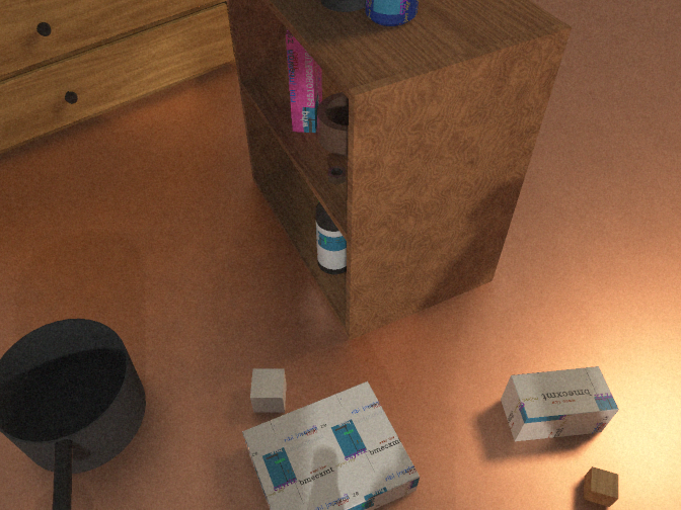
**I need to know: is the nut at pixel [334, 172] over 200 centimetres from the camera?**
No.

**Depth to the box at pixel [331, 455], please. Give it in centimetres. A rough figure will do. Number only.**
83

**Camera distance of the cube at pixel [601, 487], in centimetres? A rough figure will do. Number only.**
83

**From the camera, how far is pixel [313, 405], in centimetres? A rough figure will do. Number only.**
88

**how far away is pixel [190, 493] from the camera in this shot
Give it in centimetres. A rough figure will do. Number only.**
85

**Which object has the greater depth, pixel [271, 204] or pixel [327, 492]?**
pixel [271, 204]

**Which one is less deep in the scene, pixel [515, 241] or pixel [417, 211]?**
pixel [417, 211]

